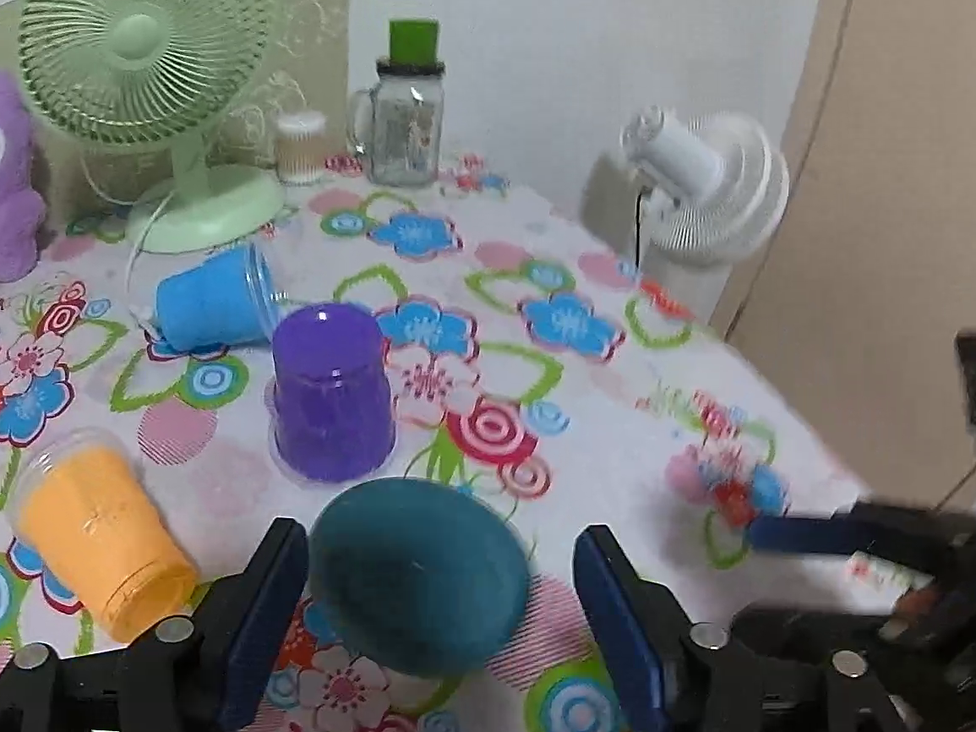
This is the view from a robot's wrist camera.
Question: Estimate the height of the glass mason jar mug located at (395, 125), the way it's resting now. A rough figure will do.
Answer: 5 in

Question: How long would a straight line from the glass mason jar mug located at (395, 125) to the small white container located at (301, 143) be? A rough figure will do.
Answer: 4 in

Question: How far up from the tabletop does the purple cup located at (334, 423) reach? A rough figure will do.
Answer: 3 in

